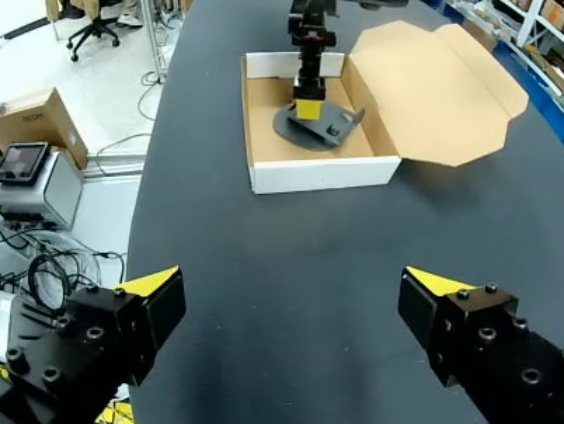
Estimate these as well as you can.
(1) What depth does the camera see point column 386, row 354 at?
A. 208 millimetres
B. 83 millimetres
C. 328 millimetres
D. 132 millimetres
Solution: A
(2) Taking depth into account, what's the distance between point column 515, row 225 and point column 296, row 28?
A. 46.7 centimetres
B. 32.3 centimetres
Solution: B
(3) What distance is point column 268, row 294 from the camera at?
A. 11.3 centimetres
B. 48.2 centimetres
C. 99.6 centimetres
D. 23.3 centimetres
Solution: D
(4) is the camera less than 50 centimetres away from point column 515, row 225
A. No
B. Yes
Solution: B
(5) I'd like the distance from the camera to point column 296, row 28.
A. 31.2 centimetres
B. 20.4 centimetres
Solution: B
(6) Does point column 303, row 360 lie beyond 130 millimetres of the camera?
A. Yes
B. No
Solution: A
